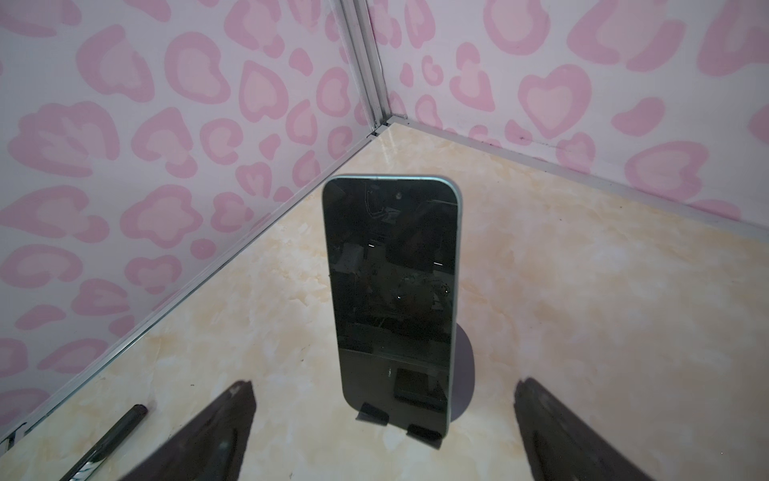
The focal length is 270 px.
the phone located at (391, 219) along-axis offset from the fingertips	5.6 cm.
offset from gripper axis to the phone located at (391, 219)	Right by 0.3 cm, then up by 4.0 cm.
